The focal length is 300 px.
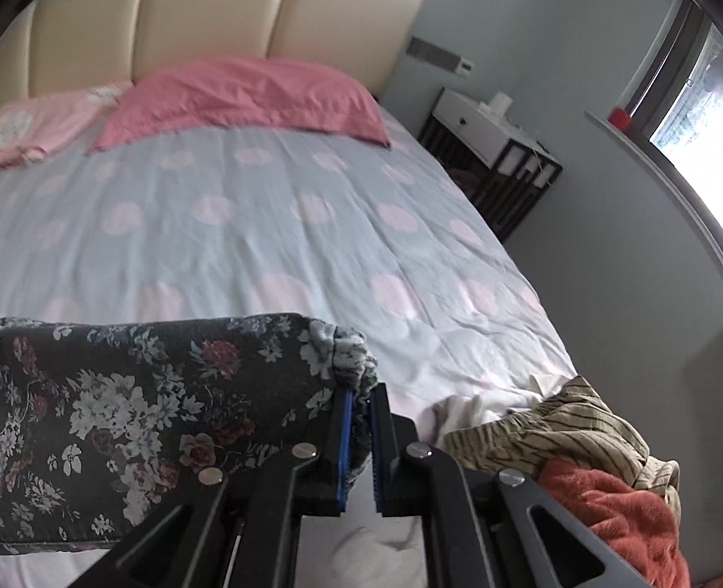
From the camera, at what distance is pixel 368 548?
0.20 meters

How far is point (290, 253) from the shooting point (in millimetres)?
394

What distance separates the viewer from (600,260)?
90.9cm

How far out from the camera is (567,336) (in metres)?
1.06

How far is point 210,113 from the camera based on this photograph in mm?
518

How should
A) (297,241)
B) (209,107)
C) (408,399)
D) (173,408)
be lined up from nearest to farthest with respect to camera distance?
(173,408)
(408,399)
(297,241)
(209,107)

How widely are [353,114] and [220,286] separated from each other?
52.6 centimetres

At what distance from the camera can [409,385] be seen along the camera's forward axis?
34.0cm

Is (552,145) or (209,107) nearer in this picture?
(209,107)

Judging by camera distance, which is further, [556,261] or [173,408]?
[556,261]

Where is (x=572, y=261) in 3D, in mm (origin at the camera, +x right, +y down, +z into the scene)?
(867, -147, 1029)

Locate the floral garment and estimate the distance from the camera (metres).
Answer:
[134, 402], 0.108 metres

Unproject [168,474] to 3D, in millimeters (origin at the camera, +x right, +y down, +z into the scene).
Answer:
(-93, 85, 105)

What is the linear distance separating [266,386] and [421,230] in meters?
0.47

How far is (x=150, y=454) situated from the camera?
104mm

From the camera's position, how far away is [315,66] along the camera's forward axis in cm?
61.6

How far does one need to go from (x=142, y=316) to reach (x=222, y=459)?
24.3cm

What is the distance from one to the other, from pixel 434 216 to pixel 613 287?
86.6 cm

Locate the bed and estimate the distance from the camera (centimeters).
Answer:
(266,235), 39.9 centimeters
